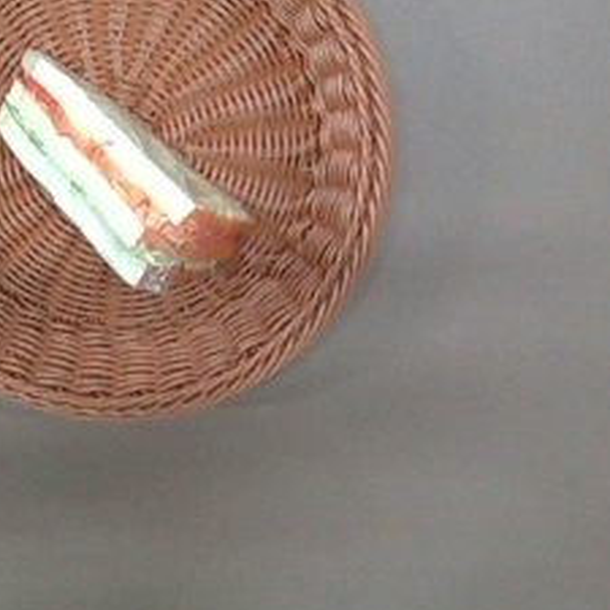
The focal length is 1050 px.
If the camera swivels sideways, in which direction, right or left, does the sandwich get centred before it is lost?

Left

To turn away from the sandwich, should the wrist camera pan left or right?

Right

